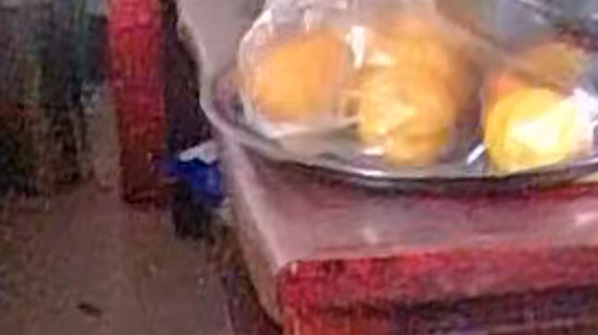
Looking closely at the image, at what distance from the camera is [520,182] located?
735mm

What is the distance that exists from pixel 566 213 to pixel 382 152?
112mm

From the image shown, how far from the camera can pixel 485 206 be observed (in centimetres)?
71.3

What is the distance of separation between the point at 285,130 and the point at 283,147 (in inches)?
0.41

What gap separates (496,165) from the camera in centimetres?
74.3

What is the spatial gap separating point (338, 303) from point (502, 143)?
0.139 meters

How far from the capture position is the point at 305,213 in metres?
0.750

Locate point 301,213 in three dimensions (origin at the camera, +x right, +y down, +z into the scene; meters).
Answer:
(0.001, 0.027, 0.753)

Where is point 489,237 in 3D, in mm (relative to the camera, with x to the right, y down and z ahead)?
(105, 38, 696)

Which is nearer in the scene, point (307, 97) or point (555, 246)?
point (555, 246)

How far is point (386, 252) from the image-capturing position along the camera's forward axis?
68.8 cm

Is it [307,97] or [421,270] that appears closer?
[421,270]

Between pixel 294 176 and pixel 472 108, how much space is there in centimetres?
11.2

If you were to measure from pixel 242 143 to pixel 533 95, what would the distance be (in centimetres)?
17.4

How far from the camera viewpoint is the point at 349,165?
744mm

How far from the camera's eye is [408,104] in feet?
2.403

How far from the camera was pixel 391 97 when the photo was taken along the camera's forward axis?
73.2 cm

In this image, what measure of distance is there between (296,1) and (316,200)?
117 millimetres

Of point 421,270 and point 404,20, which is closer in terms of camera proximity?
point 421,270

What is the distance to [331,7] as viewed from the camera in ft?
2.453

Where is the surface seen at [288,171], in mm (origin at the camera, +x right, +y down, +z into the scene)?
(-6, 3, 759)
